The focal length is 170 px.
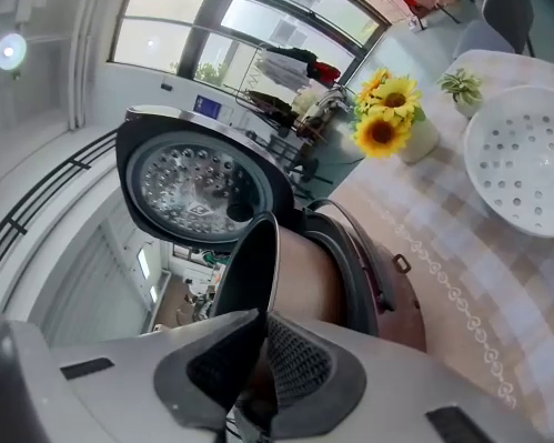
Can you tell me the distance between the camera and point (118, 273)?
2369 millimetres

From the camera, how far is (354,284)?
0.14 m

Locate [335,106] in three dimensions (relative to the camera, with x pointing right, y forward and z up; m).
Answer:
(0.872, 2.167, 1.692)

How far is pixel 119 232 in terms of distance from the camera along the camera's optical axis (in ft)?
6.57

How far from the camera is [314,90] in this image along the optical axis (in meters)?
2.41

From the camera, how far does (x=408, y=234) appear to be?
0.26m

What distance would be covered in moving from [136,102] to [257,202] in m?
3.84

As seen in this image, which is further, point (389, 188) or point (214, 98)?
point (214, 98)

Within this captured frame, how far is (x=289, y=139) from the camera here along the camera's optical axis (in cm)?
282.4

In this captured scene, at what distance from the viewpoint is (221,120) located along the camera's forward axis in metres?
2.58

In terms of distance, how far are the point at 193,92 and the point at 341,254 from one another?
3329 mm

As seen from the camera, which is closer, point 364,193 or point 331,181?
point 364,193

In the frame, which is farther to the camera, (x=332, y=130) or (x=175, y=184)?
(x=332, y=130)

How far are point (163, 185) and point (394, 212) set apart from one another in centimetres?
41.7

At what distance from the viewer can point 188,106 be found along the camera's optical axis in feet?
7.77

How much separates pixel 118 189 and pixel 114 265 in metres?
1.71

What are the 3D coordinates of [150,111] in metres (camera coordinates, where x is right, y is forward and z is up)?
(-0.129, 0.132, 0.118)

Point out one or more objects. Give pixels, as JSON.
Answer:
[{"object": "steamer tray", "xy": [543, 162]}]
